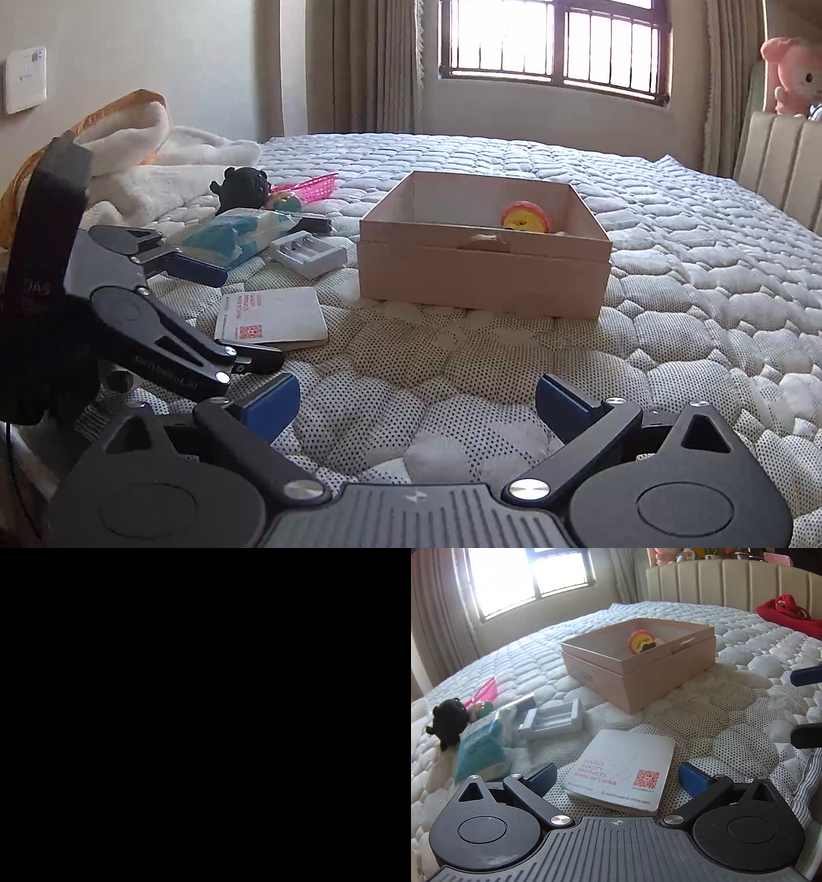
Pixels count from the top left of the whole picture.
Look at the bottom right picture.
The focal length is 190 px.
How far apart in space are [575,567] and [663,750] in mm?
2411

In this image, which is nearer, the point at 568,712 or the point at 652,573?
the point at 568,712

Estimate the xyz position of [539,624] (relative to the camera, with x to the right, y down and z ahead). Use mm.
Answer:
(-821, -990, 1757)

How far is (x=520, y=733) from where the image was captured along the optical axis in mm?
230

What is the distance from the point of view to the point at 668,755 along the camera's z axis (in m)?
0.155

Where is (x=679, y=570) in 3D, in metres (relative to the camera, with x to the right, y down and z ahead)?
(0.446, -1.047, 1.010)

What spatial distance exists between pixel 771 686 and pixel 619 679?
8.87 inches

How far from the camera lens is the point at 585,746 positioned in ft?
0.652

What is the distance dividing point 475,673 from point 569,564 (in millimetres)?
1875

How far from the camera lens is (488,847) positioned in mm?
39

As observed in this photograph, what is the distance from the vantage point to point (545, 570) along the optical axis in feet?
5.109

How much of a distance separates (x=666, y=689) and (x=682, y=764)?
0.428 feet

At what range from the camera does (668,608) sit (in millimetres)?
860

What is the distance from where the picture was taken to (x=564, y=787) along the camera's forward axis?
5.69 inches

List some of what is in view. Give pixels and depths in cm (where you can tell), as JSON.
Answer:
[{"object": "pink cardboard box", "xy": [668, 670], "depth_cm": 22.9}, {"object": "padded headboard", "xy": [732, 581], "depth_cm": 75.4}, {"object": "blue tissue pack", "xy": [480, 751], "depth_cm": 15.9}, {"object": "red cloth", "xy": [785, 614]}, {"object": "QR code", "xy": [646, 779], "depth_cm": 13.6}, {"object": "pink basket", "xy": [485, 693], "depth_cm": 32.3}]

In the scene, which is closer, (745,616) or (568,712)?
(568,712)

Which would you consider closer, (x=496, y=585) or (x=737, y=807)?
(x=737, y=807)

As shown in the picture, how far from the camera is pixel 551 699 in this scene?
0.295m
